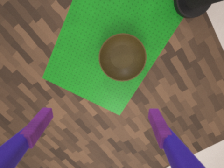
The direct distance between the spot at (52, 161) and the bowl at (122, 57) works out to 18.8 inches.
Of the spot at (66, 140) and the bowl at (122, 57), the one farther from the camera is the spot at (66, 140).
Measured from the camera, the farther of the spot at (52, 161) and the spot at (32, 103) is the spot at (52, 161).
